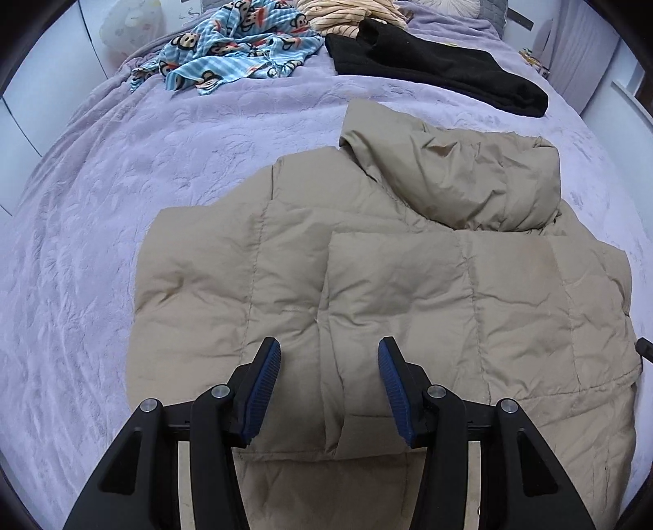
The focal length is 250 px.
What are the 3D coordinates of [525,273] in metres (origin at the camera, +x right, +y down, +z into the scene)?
(0.137, -0.004, 0.138)

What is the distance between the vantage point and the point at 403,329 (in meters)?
0.135

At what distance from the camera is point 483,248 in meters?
0.147

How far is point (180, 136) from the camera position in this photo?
0.791ft

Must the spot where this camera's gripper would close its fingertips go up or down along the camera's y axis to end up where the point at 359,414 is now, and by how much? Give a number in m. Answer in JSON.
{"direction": "down", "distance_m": 0.036}

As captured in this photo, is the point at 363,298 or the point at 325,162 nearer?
the point at 363,298

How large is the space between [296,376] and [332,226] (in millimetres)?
91

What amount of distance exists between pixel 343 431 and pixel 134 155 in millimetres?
394

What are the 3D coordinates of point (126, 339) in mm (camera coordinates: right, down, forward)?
(-170, 51, 159)

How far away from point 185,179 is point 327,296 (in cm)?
20.2

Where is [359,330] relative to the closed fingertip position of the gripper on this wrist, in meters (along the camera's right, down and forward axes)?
(0.017, -0.007, 0.005)

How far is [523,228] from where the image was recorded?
172mm

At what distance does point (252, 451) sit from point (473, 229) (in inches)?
8.61

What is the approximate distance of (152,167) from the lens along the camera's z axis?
227 millimetres

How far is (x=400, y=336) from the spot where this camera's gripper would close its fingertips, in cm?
4.0

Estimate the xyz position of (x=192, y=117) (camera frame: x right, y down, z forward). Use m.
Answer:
(-0.183, -0.218, 0.252)

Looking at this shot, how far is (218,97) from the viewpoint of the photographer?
0.842 feet

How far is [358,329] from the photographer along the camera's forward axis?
0.136m

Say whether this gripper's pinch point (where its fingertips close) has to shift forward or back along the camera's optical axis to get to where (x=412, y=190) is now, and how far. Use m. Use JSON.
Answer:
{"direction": "forward", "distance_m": 0.040}

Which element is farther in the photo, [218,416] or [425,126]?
[425,126]

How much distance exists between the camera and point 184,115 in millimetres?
252

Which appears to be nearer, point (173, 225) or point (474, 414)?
point (474, 414)

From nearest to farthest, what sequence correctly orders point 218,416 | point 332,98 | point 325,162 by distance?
point 218,416 → point 325,162 → point 332,98

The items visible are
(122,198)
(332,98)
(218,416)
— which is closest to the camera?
(218,416)

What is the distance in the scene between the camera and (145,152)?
0.786ft

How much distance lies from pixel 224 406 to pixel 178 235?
5.06 inches
